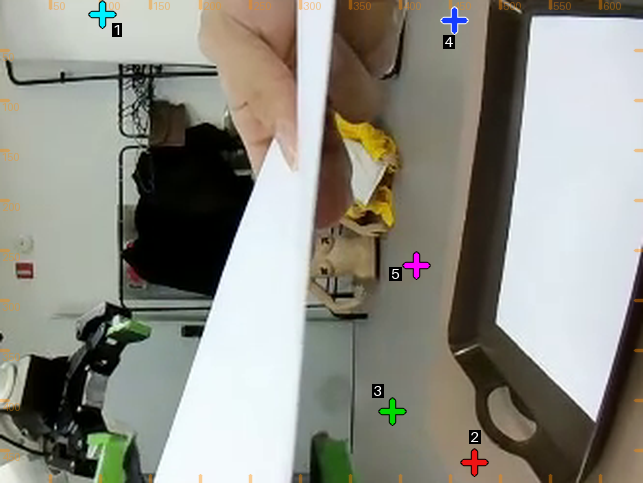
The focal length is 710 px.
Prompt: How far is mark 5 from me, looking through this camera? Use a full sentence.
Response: Relative to the camera, mark 5 sits at a depth of 3.57 metres.

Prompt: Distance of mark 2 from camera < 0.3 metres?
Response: Nope.

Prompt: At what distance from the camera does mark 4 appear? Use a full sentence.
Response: The scene depth at mark 4 is 3.01 metres.

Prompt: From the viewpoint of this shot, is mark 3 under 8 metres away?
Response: Yep.

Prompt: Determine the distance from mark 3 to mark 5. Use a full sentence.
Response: In the real scene, mark 3 and mark 5 are separated by 0.89 metres, point to point.

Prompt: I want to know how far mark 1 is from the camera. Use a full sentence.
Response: Seen from the camera, mark 1 lies at a depth of 3.60 metres.

